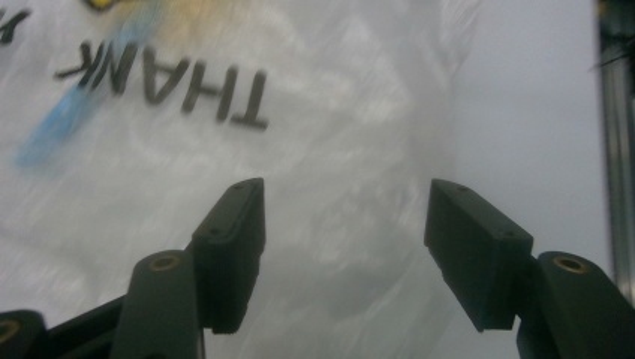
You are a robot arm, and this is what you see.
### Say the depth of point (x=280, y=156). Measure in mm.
171

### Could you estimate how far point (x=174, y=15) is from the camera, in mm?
206

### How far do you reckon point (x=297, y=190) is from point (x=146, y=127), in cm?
9.2

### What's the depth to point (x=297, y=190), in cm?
16.4

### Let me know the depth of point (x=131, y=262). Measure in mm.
154

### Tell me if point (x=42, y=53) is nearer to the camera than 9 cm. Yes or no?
no

